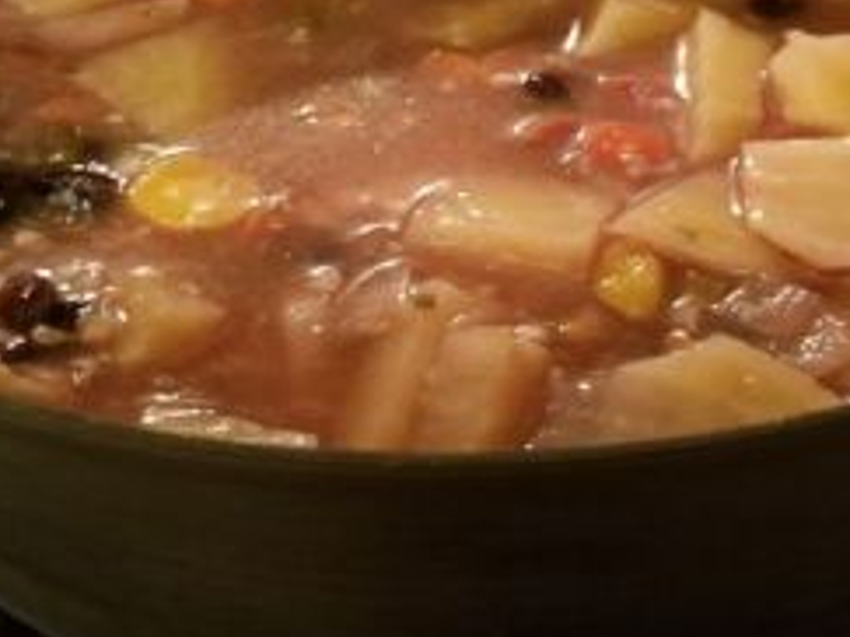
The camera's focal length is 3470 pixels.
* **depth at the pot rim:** 49.1 cm
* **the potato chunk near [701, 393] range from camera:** 58.7 cm
